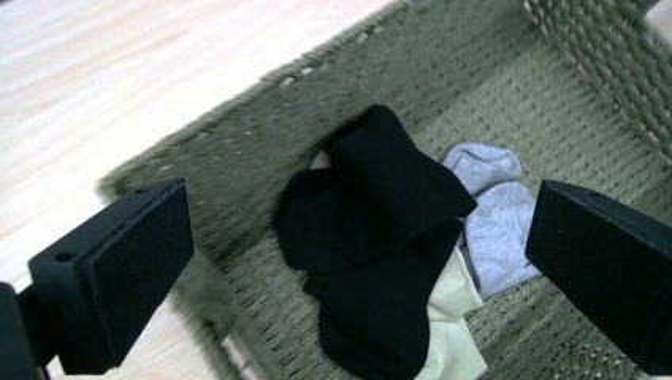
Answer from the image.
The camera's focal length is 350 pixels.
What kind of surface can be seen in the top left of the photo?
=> A pale, wood-look surface
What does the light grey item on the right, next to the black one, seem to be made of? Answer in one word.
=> Fabric
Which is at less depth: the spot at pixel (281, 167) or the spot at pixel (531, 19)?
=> The spot at pixel (281, 167)
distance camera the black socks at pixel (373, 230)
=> 9.5 in
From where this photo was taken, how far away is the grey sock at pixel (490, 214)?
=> 10.0 in
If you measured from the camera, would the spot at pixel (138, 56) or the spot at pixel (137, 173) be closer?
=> The spot at pixel (137, 173)
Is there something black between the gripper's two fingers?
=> Yes, there is black clothing between the fingers.
